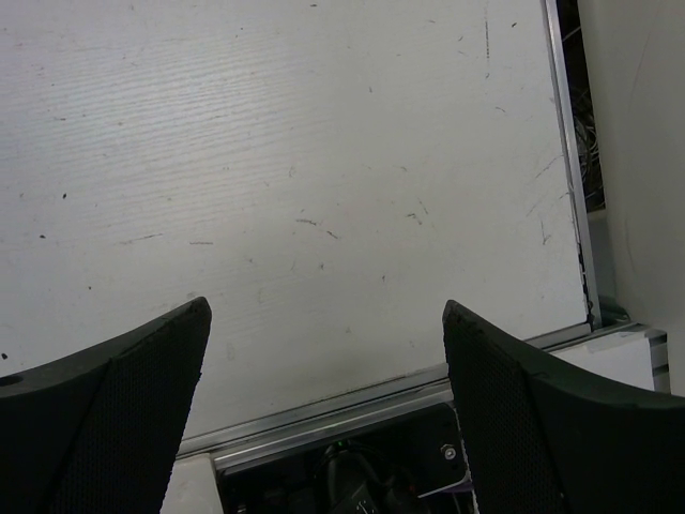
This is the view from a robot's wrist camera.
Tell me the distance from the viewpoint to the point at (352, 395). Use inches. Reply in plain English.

Depth: 13.5 in.

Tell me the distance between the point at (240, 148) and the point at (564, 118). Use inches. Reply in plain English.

They're about 10.8 in apart.

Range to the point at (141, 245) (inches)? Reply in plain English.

11.9 in, roughly.

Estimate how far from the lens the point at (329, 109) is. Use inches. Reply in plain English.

That's 12.5 in.

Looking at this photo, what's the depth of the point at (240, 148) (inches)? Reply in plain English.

Maybe 12.1 in.

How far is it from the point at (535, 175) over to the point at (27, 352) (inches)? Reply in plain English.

Estimated: 16.4 in.

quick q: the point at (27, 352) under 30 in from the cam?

Yes

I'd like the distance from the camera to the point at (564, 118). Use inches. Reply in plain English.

I'd say 14.2 in.

